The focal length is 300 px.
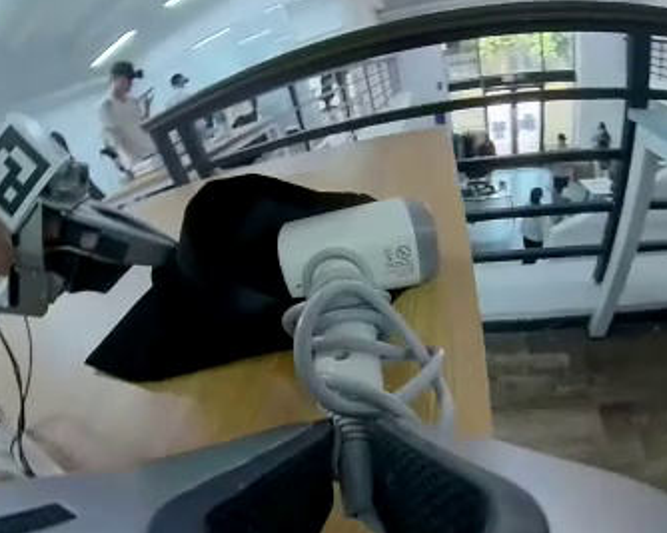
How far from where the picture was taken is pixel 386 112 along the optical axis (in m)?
0.808

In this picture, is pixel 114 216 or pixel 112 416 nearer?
pixel 112 416

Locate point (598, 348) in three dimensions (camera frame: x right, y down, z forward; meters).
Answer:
(0.953, 0.297, 0.840)

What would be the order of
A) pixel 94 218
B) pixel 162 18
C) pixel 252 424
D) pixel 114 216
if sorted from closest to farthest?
1. pixel 252 424
2. pixel 94 218
3. pixel 114 216
4. pixel 162 18

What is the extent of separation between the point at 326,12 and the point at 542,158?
17.606 ft

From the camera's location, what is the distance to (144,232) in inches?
10.14

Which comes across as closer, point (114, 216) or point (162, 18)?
point (114, 216)

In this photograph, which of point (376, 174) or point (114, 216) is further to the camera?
point (376, 174)

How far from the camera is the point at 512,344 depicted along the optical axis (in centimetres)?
99.1

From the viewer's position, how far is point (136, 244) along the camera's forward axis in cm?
24.3

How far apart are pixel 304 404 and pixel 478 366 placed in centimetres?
11.4

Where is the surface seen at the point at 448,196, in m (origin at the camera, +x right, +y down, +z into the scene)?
(0.144, -0.089, 0.360)

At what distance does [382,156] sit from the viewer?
1.846 feet

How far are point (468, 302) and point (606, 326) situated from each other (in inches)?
42.01

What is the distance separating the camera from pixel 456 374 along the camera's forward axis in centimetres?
17.0

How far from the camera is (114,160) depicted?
7.348ft

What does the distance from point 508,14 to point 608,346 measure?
3.653 feet

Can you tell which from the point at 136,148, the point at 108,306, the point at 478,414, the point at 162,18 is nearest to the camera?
the point at 478,414

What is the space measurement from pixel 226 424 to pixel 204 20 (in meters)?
6.529

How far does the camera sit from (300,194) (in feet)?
0.862

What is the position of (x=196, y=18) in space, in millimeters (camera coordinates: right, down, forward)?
(-2509, -4409, 4303)

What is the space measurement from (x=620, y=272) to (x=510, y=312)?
401mm

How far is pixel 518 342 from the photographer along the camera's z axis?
38.95 inches
